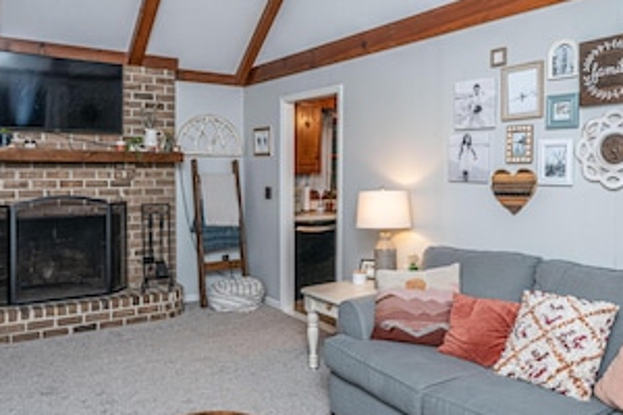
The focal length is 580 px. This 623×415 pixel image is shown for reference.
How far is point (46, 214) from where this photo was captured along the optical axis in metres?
5.10

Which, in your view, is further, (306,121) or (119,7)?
(306,121)

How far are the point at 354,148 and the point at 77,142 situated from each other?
2503 millimetres

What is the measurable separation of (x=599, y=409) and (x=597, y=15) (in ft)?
6.09

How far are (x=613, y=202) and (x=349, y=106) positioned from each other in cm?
226

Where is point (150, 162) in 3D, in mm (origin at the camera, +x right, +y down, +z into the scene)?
(-1488, -435, 5477)

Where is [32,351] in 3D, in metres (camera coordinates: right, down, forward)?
(-2.05, 1.04, 4.51)

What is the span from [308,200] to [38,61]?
2976 mm

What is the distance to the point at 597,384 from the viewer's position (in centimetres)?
237

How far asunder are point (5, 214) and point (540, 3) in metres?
4.38

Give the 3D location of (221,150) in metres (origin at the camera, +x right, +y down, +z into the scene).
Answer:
(-0.93, -0.61, 6.06)

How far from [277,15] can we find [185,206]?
208cm

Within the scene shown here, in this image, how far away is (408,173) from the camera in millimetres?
4043

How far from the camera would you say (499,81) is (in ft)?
10.9

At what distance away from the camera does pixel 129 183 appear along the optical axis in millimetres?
5445

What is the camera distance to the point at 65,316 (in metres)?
4.92

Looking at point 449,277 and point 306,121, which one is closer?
point 449,277

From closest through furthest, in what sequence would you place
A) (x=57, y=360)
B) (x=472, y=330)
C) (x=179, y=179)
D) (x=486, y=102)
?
1. (x=472, y=330)
2. (x=486, y=102)
3. (x=57, y=360)
4. (x=179, y=179)

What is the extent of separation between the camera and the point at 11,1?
4491mm

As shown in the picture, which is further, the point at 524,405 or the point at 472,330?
the point at 472,330

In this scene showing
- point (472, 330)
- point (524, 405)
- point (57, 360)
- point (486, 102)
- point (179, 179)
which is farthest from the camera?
point (179, 179)

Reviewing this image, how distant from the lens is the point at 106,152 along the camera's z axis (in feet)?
16.9

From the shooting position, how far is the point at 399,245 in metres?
4.12
